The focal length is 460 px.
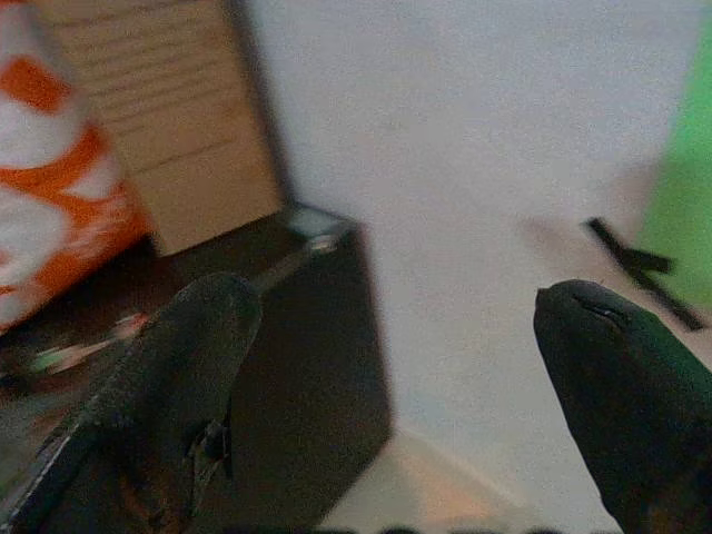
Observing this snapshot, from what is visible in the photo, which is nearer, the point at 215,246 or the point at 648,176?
the point at 648,176

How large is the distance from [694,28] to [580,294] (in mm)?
298

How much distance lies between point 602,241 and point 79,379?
19.92 inches

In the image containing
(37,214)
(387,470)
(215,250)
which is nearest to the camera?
(37,214)

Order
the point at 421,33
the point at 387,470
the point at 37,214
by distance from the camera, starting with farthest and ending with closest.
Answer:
the point at 387,470 > the point at 37,214 > the point at 421,33

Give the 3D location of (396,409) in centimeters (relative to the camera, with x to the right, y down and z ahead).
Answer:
(7.8, 27.6, 89.4)

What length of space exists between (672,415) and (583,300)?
2.7cm

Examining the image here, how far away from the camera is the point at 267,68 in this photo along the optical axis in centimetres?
56.9

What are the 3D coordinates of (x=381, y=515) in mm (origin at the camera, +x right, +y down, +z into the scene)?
(44, 448, 827)

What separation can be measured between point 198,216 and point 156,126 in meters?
0.125

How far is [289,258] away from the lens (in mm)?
561

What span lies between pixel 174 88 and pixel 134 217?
18.4 centimetres

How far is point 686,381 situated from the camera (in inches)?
2.57

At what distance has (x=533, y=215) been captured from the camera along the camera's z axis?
1.426ft

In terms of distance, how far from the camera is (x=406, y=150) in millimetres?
495

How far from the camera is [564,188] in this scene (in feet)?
1.301

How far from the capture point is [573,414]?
0.084 metres

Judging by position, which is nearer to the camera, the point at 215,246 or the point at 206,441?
the point at 206,441

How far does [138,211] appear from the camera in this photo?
0.600 m

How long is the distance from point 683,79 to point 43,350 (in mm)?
622

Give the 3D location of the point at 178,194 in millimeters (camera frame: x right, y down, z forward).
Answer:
(-221, -93, 564)

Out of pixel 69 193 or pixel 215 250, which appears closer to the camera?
pixel 69 193

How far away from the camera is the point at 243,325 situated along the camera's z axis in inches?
3.63
